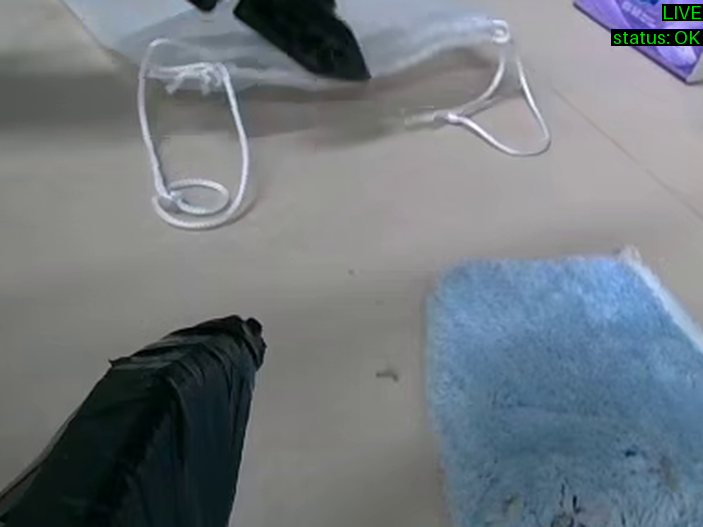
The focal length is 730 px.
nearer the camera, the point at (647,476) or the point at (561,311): the point at (647,476)
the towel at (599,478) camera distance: 181 millimetres
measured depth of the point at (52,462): 65 millimetres
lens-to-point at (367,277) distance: 293 millimetres
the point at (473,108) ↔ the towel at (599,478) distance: 260 millimetres
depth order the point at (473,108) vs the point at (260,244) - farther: the point at (473,108)
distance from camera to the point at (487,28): 437 millimetres
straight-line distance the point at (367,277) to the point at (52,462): 231 millimetres
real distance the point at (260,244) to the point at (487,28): 229 millimetres
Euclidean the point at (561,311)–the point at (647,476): 91 millimetres
